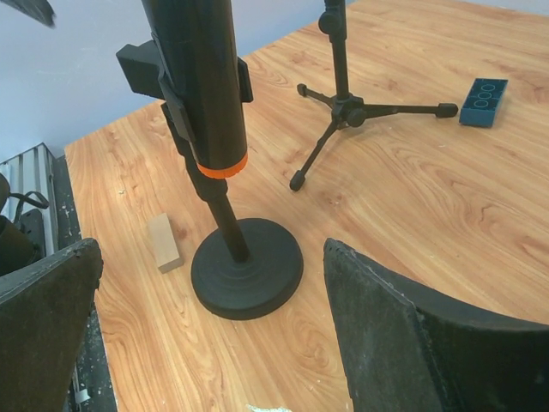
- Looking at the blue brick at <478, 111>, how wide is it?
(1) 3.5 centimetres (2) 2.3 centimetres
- 1
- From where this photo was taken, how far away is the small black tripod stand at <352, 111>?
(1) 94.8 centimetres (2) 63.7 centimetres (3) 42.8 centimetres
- 3
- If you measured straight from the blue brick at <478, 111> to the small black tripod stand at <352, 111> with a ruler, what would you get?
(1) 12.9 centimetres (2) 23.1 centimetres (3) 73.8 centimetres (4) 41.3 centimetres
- 1
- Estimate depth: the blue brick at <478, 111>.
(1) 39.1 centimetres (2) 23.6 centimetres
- 1
